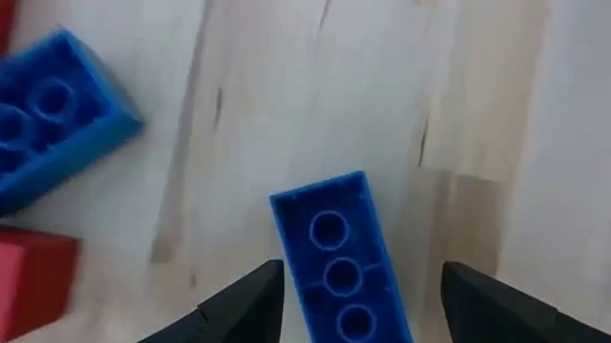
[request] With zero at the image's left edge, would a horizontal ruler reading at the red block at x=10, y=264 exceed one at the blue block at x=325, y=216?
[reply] No
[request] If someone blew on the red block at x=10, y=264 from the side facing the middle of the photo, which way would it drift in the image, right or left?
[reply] Left
